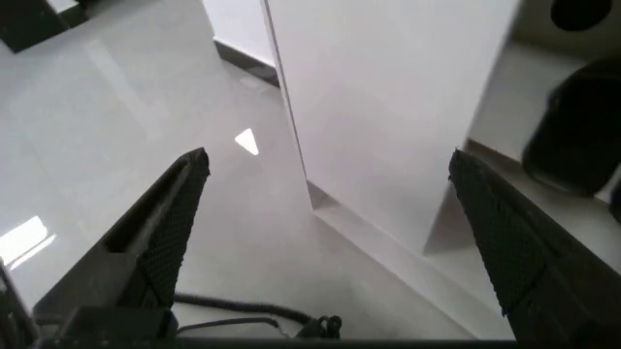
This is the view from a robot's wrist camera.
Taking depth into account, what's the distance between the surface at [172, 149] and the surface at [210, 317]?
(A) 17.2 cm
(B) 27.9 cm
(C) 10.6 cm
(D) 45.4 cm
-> (D)
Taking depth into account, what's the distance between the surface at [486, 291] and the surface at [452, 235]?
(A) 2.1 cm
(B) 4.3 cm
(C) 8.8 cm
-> (C)
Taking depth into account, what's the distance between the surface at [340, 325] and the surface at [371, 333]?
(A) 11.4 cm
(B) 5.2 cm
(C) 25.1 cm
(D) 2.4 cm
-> (B)
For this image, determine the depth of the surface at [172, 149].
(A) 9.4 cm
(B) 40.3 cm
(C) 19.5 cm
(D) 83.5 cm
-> (D)
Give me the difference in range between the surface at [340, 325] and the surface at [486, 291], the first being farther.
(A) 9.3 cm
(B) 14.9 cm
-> (A)
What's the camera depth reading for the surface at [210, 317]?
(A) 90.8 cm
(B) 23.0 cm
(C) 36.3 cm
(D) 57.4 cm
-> (D)
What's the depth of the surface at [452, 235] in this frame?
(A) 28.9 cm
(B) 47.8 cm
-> (B)
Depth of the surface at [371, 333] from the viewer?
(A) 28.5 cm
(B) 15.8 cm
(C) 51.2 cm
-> (C)
